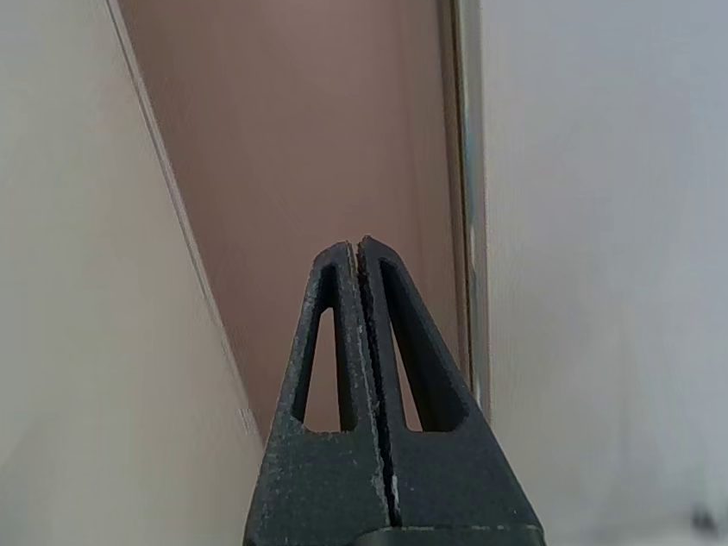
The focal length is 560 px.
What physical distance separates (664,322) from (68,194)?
62.6cm

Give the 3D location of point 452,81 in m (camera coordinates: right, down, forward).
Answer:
(0.084, -0.186, 0.556)

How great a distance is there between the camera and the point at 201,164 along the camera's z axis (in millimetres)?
612

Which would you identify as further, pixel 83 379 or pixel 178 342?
pixel 178 342

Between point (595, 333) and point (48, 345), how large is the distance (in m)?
0.580

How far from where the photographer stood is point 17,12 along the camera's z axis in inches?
10.96

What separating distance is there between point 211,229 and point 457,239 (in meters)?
0.284

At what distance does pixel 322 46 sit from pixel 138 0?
0.184 m

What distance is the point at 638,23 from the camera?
49.7cm

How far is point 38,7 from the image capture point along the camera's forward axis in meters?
0.306

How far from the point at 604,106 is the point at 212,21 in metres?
0.377

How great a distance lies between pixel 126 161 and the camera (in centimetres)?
40.9

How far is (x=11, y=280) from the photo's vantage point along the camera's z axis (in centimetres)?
23.0

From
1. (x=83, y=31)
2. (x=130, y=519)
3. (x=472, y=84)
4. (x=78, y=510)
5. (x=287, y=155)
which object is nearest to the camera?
(x=78, y=510)

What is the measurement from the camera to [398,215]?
666mm

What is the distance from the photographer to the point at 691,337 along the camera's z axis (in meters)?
0.678

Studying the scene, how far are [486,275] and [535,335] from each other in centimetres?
10.2

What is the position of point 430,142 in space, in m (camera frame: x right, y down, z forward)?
(0.071, -0.143, 0.627)

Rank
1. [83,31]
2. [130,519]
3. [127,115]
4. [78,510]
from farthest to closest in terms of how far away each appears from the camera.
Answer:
[127,115]
[83,31]
[130,519]
[78,510]

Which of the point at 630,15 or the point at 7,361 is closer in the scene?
the point at 7,361

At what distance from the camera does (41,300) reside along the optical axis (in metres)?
0.253

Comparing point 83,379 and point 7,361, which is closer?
point 7,361

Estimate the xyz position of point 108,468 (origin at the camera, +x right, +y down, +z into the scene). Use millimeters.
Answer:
(-142, 109, 295)
